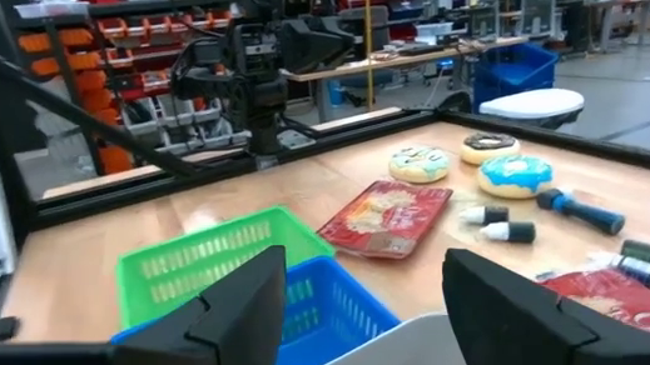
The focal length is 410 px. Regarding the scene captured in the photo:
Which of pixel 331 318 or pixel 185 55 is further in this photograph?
pixel 185 55

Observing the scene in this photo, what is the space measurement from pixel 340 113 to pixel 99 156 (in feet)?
6.906

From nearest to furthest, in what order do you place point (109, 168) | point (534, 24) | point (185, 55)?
point (185, 55), point (109, 168), point (534, 24)

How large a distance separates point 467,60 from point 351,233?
9.923 feet

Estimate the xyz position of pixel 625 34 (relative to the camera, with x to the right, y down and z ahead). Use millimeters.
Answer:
(4215, -2080, 5713)

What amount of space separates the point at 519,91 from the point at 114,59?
103.29 inches

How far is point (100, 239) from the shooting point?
0.501m

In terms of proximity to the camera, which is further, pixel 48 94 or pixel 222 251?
pixel 48 94

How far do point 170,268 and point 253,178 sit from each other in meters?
0.291

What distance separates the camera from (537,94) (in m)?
1.880

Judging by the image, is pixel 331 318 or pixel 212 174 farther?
pixel 212 174

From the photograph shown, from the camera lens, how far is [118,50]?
2.041 metres

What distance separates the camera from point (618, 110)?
3449 mm

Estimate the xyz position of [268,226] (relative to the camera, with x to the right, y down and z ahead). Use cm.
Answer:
(-5.6, 4.4, 40.2)

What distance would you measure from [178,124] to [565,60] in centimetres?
547.1

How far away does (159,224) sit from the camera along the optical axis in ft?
1.719

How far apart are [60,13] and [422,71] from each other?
14.058 ft

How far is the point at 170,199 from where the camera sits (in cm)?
59.6

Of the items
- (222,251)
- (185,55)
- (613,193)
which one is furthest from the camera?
(185,55)

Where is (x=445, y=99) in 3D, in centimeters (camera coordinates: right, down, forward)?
(24.1, -16.6, 81.8)

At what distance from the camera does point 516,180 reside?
0.468 metres

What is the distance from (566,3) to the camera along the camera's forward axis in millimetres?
5706

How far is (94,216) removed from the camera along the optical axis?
56.8cm
